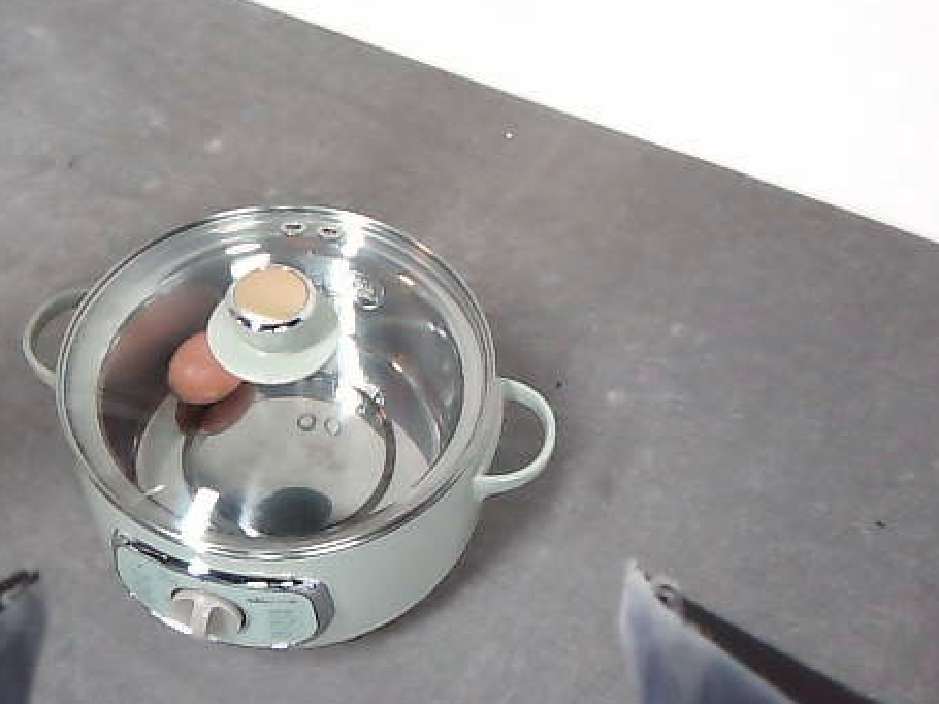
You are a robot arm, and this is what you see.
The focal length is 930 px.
Would nudging the camera rightward bring the knob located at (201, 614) closer to the middle of the view?
no

Turning the image 90 degrees counterclockwise, in which half would the knob land, bottom or top?
bottom

If the next step is backing off from the egg located at (201, 382), which way, right or left in the camera image, should the gripper head?
right

After applying np.flipud to the image, which would appear higher, the egg located at (201, 382) or the knob?
the knob

